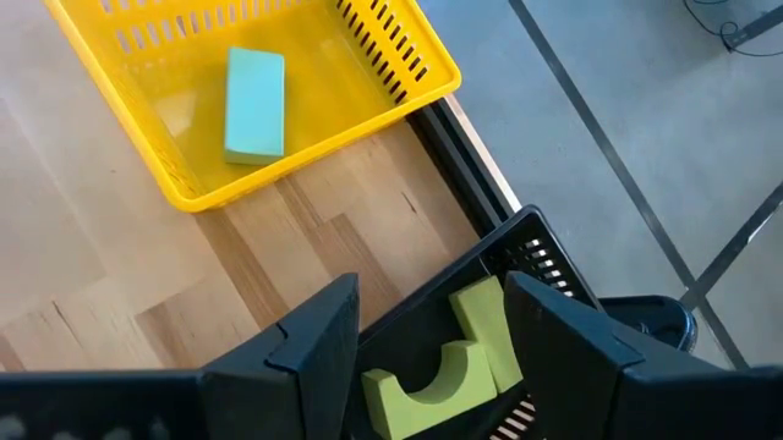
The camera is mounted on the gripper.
Relative to the gripper's fingertips, which is closer, the black bin at <537, 264> or the yellow bin at <366, 73>?
Answer: black bin
In the direction the gripper is pointing, would moving 20 centimeters take the fingertips beyond the teal bar?
Answer: Yes
The teal bar won't move. To reach it, does the black bin at <537, 264> go up or down in the image?
Answer: up
right or left: where does the black bin at <537, 264> have to go to get to the teal bar?
Answer: left
